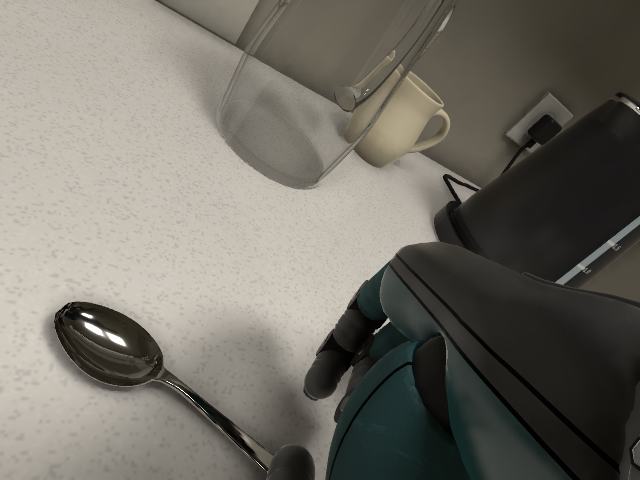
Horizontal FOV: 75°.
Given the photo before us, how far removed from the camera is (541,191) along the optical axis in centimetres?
41.0

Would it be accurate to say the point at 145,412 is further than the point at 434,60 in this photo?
No

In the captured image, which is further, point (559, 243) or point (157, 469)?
point (559, 243)

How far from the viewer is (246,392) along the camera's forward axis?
19.9 cm

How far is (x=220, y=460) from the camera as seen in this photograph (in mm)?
171

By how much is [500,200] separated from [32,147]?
0.406 m

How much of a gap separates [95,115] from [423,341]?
0.253 m

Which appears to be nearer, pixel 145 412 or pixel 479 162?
pixel 145 412

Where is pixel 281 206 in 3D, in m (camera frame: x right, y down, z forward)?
(-0.030, -0.026, 0.323)

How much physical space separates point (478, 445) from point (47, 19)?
370 millimetres

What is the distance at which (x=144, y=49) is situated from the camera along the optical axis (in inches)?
13.89

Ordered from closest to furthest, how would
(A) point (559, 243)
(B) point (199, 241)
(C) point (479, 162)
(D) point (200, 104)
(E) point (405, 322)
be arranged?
(E) point (405, 322), (B) point (199, 241), (D) point (200, 104), (A) point (559, 243), (C) point (479, 162)

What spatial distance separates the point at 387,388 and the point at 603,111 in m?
0.430

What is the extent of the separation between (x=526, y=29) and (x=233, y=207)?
0.501 metres

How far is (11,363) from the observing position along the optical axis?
0.489ft

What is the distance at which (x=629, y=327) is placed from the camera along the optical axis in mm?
62

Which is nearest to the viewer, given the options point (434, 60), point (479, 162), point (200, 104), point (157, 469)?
point (157, 469)

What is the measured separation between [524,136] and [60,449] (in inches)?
28.96

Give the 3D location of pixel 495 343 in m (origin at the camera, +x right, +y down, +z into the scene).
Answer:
(0.030, 0.018, 0.071)

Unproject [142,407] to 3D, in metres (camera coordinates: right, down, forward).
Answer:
(-0.070, 0.066, 0.166)

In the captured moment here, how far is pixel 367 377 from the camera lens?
94 mm

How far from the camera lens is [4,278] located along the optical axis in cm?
16.6

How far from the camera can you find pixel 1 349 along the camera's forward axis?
0.150 meters
